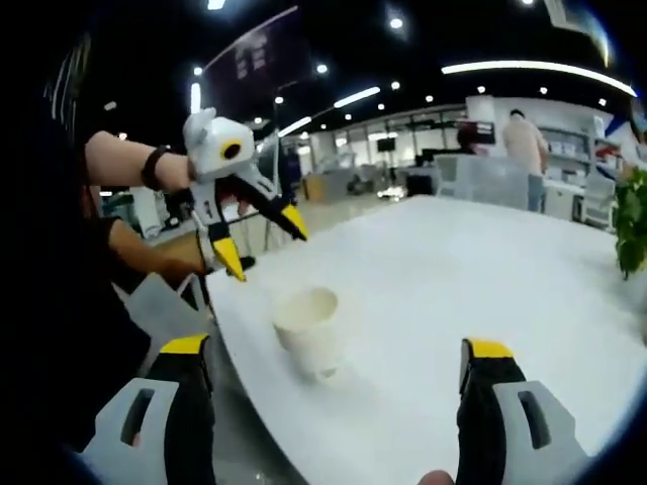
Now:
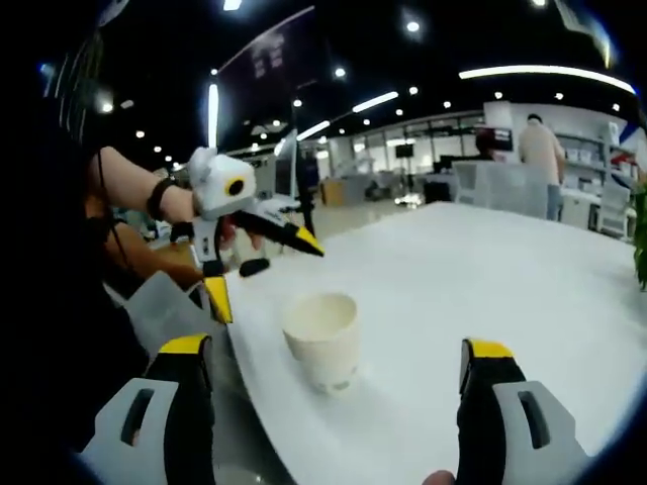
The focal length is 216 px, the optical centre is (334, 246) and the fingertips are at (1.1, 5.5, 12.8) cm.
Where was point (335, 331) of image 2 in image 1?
[321, 323]
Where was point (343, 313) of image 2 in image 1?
[328, 306]
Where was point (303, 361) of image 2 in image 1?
[292, 351]
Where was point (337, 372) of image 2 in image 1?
[325, 361]
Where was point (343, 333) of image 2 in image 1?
[330, 324]
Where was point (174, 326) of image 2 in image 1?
[170, 326]
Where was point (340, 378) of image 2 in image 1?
[328, 366]
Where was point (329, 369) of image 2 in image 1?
[317, 358]
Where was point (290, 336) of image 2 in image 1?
[279, 328]
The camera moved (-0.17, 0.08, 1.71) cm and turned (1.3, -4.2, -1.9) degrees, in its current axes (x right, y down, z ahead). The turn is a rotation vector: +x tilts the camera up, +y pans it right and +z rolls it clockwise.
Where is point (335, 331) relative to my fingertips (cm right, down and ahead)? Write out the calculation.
Same point in image 1: (321, 323)
Lens distortion: small
Without the rotation = (321, 323) rotated by (-1.3, 4.2, 1.9) degrees = (334, 328)
Parallax in y = 328 − 331 = -3 px, too small to triangulate
Depth by eye ≈ 19.1 cm
Right of the camera ≈ 0.1 cm
Down from the camera ≈ 8.0 cm
From the fingertips = (right, down, depth) − fingertips = (0.1, 8.0, 19.1) − (1.1, 5.5, 12.8) = (-1.0, 2.5, 6.3) cm
If I closed now, would that point be between the fingertips? no
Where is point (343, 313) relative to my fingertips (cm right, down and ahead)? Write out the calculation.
Same point in image 1: (328, 306)
Lens distortion: small
Without the rotation = (328, 306) rotated by (-1.3, 4.2, 1.9) degrees = (342, 311)
Parallax in y = 311 − 313 = -2 px, too small to triangulate
Depth by eye ≈ 20.4 cm
Right of the camera ≈ 0.9 cm
Down from the camera ≈ 6.6 cm
From the fingertips = (right, down, depth) − fingertips = (0.9, 6.6, 20.4) − (1.1, 5.5, 12.8) = (-0.2, 1.1, 7.6) cm
If I closed now, would that point be between the fingertips? no
